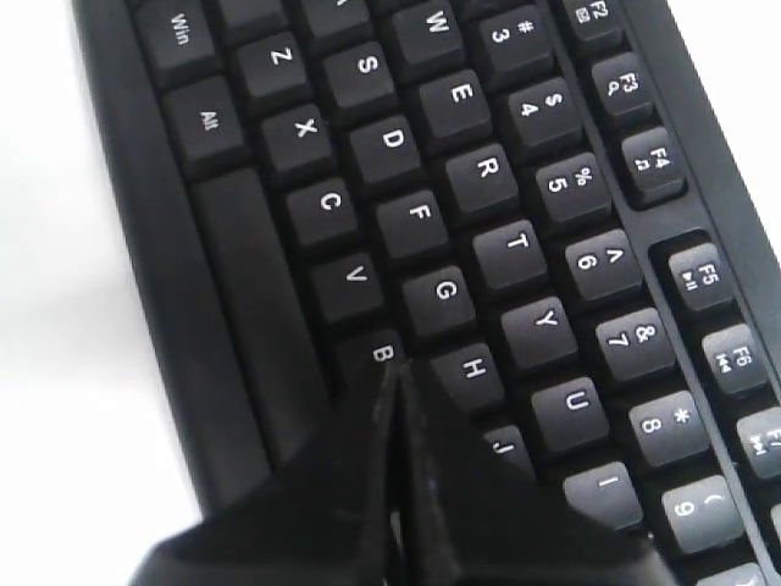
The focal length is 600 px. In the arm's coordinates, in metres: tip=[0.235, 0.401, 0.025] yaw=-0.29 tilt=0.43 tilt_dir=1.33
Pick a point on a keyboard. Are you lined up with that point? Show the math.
Keyboard: pixel (492, 192)
Where the gripper would land: (396, 422)
Error right in the image ~ 0.021 m
Error up in the image ~ 0.052 m
Image right, in the arm's axes = (cos(yaw), sin(yaw)) = (cos(-0.29), sin(-0.29)) = (0.958, -0.286)
Image up, in the arm's axes = (-sin(yaw), cos(yaw)) = (0.286, 0.958)
Move = error right * image right + error up * image up = 0.021 * (0.958, -0.286) + 0.052 * (0.286, 0.958) = (0.035, 0.044) m
New position = tip + move = (0.235, 0.401) + (0.035, 0.044) = (0.270, 0.445) m
Length of the move = sqrt(0.035**2 + 0.044**2) = 0.056 m
Lined up (within 0.02 m)? 0.056 >= 0.02, so no
